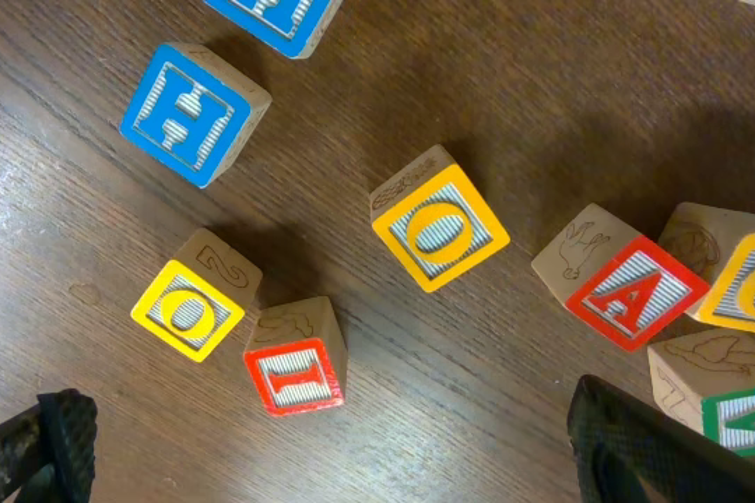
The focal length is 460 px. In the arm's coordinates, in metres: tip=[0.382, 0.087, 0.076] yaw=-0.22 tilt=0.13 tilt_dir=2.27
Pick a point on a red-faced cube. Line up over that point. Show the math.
Red-faced cube: pixel (297, 354)
Where the gripper would land: (339, 259)
Gap right in the picture ≈ -0.012 m
Gap up in the picture ≈ -0.023 m
Picture right, in the arm's axes = (cos(yaw), sin(yaw)) = (cos(-0.22), sin(-0.22)) = (0.976, -0.218)
Picture up, in the arm's axes = (-sin(yaw), cos(yaw)) = (0.218, 0.976)
Move = gap right × picture right + gap up × picture up = -0.012 × (0.976, -0.218) + (-0.023) × (0.218, 0.976) = (-0.017, -0.020) m
Target = tip + move = (0.382, 0.087) + (-0.017, -0.020) = (0.365, 0.067) m
Distance to move = √((-0.017)² + (-0.020)²) = 0.026 m
Lined up already (within 0.02 m)? 0.026 ≥ 0.02, so no
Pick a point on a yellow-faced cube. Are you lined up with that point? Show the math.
Yellow-faced cube: pixel (436, 225)
Where the gripper would land: (339, 259)
Gap right in the picture ≈ 0.030 m
Gap up in the picture ≈ 0.025 m
Picture right, in the arm's axes = (cos(yaw), sin(yaw)) = (cos(-0.22), sin(-0.22)) = (0.976, -0.218)
Picture up, in the arm's axes = (-sin(yaw), cos(yaw)) = (0.218, 0.976)
Move = gap right × picture right + gap up × picture up = 0.030 × (0.976, -0.218) + 0.025 × (0.218, 0.976) = (0.035, 0.018) m
Target = tip + move = (0.382, 0.087) + (0.035, 0.018) = (0.417, 0.105) m
Distance to move = √(0.035² + 0.018²) = 0.039 m
Lined up (within 0.02 m)? 0.039 ≥ 0.02, so no
